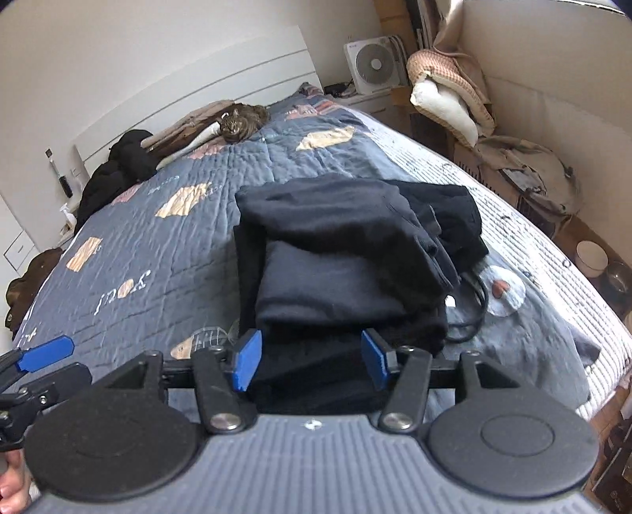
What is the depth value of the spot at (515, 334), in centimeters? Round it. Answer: 26 centimeters.
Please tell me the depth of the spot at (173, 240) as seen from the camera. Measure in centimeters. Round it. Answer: 72 centimeters.
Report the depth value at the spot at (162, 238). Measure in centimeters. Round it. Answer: 76 centimeters.
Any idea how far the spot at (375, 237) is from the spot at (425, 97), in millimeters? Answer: 831 millimeters.
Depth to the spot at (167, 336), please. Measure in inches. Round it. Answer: 18 inches.
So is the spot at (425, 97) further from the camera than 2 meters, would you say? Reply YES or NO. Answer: NO.
